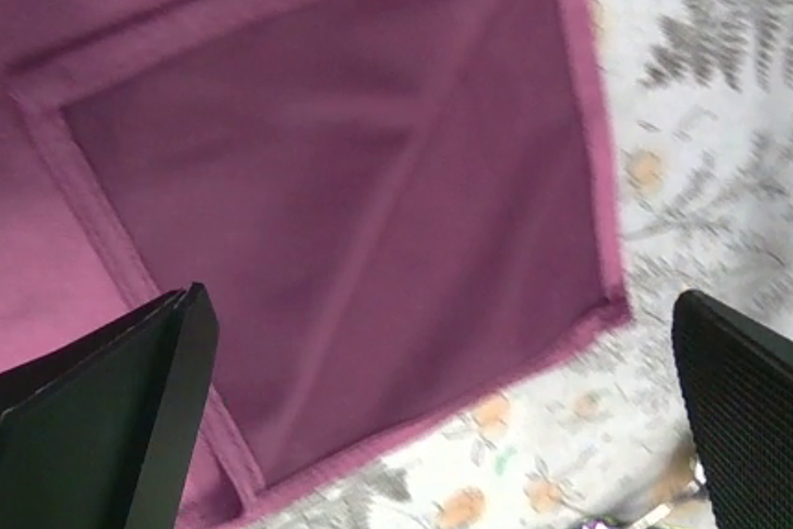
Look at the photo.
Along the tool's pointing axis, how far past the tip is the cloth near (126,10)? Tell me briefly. Around 53mm forward.
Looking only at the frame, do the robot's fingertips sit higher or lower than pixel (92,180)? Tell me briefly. The robot's fingertips are lower in the frame.
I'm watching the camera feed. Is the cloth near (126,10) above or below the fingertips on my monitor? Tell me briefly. In the image, the cloth near (126,10) is above the fingertips.
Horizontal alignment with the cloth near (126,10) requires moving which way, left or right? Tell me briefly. Pretty sure it's left.
